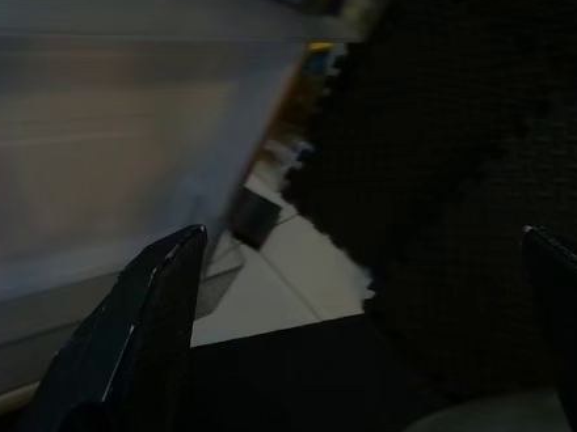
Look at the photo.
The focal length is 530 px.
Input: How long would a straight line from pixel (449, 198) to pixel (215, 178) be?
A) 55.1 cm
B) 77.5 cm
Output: A) 55.1 cm
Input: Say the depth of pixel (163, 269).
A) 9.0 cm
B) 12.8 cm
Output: A) 9.0 cm
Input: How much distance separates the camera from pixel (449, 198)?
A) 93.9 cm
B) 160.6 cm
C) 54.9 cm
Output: A) 93.9 cm
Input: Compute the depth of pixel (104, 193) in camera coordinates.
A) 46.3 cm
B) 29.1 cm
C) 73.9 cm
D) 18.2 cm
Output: A) 46.3 cm
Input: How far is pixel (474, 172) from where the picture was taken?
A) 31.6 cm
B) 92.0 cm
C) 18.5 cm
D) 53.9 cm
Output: B) 92.0 cm
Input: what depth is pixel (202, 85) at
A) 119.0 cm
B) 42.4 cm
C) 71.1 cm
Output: B) 42.4 cm
